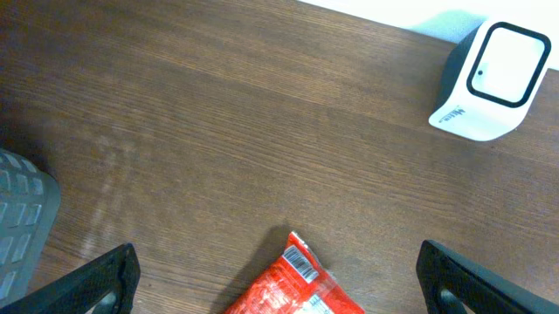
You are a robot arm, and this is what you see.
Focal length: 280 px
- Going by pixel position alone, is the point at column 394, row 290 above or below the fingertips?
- In the frame, the point at column 394, row 290 is below the fingertips.
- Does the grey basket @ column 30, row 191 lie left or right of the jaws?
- Pretty sure it's left.
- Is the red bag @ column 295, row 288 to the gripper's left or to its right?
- The red bag? right.
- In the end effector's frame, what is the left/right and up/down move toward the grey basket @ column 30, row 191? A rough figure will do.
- It's 26cm left and 8cm down.
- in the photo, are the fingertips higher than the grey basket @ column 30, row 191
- No.
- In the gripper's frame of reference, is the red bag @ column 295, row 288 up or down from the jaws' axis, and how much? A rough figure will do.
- Move 18cm down.
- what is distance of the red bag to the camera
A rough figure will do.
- Roughly 30cm from the viewpoint.
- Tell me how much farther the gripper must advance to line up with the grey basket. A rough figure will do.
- The grey basket is 17cm ahead.
